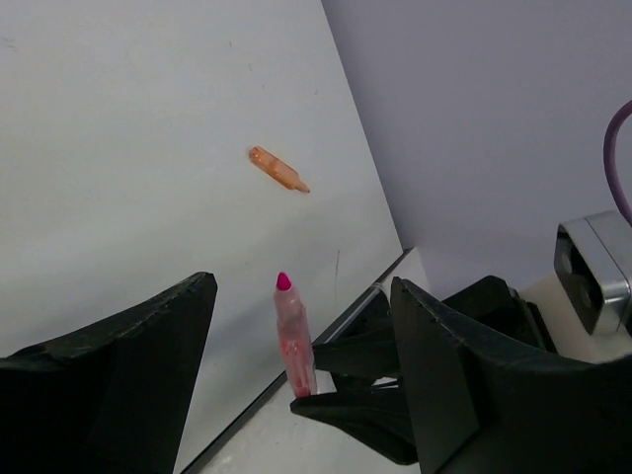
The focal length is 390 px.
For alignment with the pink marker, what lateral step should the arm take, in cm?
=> 0.4 cm left
